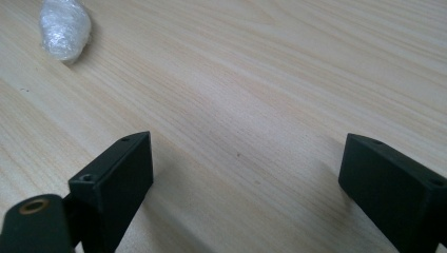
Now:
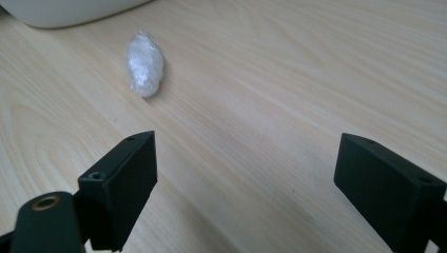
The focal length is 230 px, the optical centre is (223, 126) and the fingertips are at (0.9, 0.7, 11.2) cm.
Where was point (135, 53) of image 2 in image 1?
[50, 9]
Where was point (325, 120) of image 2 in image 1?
[281, 80]
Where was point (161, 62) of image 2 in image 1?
[87, 23]
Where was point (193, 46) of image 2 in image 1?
[129, 8]
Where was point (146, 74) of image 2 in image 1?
[62, 32]
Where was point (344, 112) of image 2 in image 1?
[302, 70]
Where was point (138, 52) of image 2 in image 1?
[54, 8]
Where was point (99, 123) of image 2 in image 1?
[7, 95]
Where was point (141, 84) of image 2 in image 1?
[55, 44]
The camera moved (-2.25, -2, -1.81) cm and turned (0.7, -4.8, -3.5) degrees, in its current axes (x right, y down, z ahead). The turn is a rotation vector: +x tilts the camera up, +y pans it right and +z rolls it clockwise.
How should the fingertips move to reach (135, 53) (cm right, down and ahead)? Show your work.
Same point in image 1: (50, 9)
Lens distortion: small
Corrected for the turn = (50, 9) rotated by (-0.7, 4.8, 3.5) degrees = (86, 10)
Parallax in x = 86 - 135 = -49 px
Pixels from centre = 86 - 223 = -137 px
Depth = (focal length * move right - pixels from centre * move ahead) / parallax = (230 * (-2.25) - (-137) * (-1.81)) / (-49) = (-517.5 - 247.97) / (-49) = -765.47 / (-49) = 15.6 cm
Right of the camera = (x - centre x) * depth / focal length = (135 - 223) * 15.6 / 230 = -6.0 cm
Down from the camera = (y - centre y) * depth / focal length = (53 - 126) * 15.6 / 230 = -5.0 cm
Offset = (right, down, depth) - fingertips = (-6.0, -5.0, 15.6) - (0.9, 0.7, 11.2) = (-6.9, -5.7, 4.4) cm
Between the fingers? no
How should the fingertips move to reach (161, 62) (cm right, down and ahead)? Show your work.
Same point in image 1: (87, 23)
Lens distortion: small
Corrected for the turn = (87, 23) rotated by (-0.7, 4.8, 3.5) degrees = (118, 24)
Parallax in x = 118 - 161 = -43 px
Pixels from centre = 118 - 223 = -105 px
Depth = (focal length * move right - pixels from centre * move ahead) / parallax = (230 * (-2.25) - (-105) * (-1.81)) / (-43) = (-517.5 - 190.05) / (-43) = -707.55 / (-43) = 16.5 cm
Right of the camera = (x - centre x) * depth / focal length = (161 - 223) * 16.5 / 230 = -4.4 cm
Down from the camera = (y - centre y) * depth / focal length = (62 - 126) * 16.5 / 230 = -4.6 cm
Offset = (right, down, depth) - fingertips = (-4.4, -4.6, 16.5) - (0.9, 0.7, 11.2) = (-5.3, -5.3, 5.3) cm
Between the fingers? no
